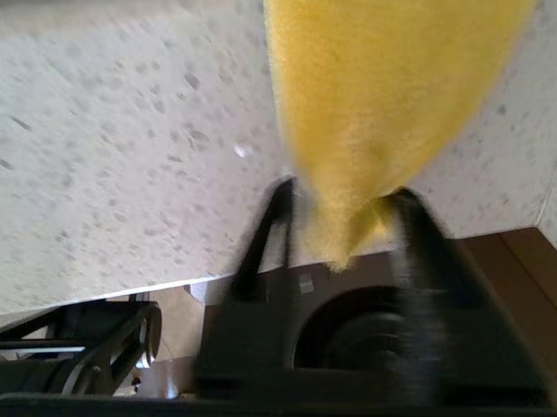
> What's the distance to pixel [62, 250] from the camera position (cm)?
approx. 15.2 centimeters
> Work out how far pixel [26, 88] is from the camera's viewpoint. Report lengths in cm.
approx. 12.1 centimeters
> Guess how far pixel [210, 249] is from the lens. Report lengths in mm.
approx. 159 millimeters
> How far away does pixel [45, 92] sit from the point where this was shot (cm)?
approx. 12.1 centimeters
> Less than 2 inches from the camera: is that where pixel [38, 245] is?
nope
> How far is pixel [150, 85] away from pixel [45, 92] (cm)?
approx. 3.2 centimeters
